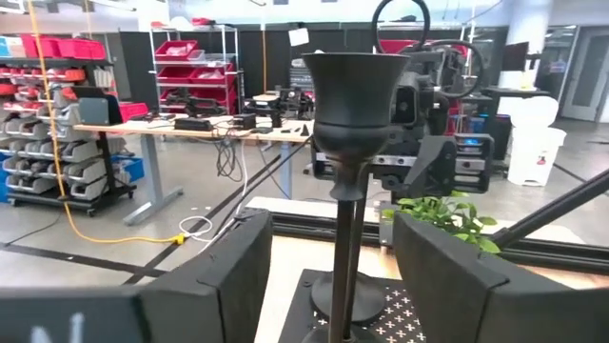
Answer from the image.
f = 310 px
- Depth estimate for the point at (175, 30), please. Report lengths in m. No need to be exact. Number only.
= 4.9
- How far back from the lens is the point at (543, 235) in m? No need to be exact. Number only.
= 0.7
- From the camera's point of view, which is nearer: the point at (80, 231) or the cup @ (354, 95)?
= cup @ (354, 95)
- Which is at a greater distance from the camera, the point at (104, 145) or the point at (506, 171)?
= point at (506, 171)
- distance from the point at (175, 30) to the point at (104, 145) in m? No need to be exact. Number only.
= 3.0
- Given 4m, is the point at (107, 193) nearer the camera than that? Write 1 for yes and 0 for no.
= 1
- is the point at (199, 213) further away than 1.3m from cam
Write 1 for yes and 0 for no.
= 1
